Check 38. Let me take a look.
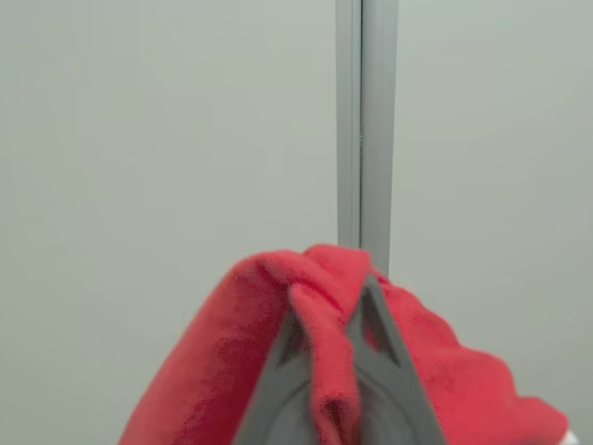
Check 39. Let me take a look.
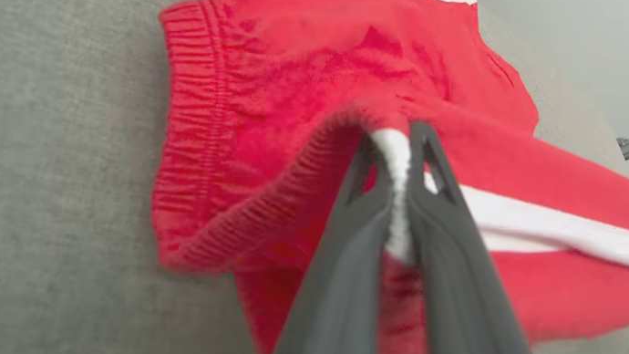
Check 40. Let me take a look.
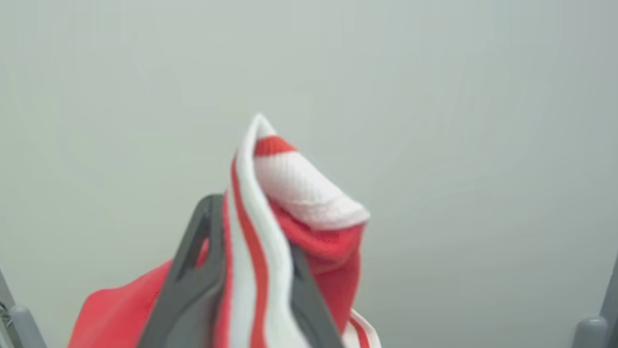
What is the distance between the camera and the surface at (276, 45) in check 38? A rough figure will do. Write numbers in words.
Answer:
Fifty-four centimetres.
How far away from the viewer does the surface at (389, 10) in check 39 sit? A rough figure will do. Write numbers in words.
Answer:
Twenty-five centimetres.
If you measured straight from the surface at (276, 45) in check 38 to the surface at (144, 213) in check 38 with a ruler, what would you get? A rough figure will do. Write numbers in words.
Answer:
Twenty-two centimetres.
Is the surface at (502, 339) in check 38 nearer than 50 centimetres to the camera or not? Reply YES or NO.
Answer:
NO.
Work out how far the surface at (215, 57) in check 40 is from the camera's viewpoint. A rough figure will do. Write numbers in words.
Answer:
Fifty-eight centimetres.
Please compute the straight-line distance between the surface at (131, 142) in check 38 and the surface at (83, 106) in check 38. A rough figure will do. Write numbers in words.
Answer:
Five centimetres.
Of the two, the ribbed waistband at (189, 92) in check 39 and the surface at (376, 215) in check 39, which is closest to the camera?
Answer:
The surface at (376, 215) in check 39.
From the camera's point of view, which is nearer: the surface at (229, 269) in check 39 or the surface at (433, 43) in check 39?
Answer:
The surface at (229, 269) in check 39.
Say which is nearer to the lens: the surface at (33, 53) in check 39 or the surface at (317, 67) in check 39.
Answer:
The surface at (33, 53) in check 39.
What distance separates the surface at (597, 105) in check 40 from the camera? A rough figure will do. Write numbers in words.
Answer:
Fifty-seven centimetres.
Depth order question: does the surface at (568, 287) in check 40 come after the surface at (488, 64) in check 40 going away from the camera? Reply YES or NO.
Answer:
YES.
